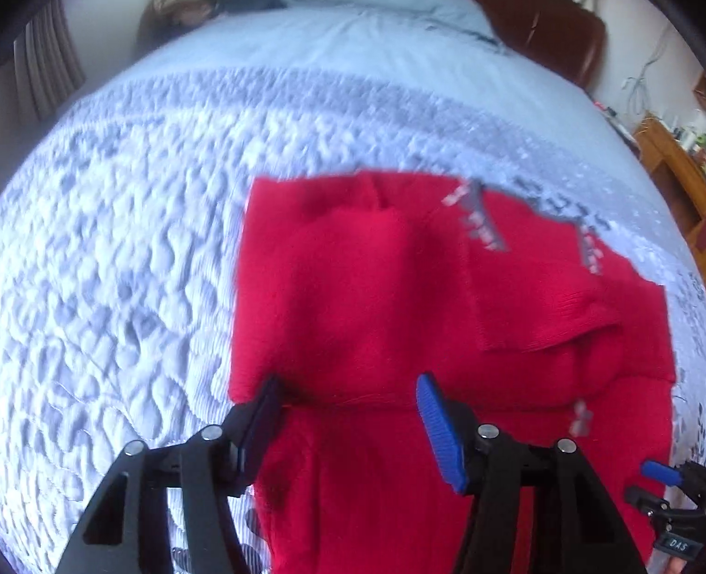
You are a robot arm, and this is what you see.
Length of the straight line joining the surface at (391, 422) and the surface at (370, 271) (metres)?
Roughly 0.083 metres
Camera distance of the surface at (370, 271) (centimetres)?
Roughly 16.1 centimetres
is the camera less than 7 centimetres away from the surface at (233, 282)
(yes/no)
No
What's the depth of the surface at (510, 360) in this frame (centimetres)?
Roughly 15.2 centimetres
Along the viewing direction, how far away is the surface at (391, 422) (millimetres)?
Roughly 130 millimetres
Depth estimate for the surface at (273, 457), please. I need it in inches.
Roughly 4.4 inches
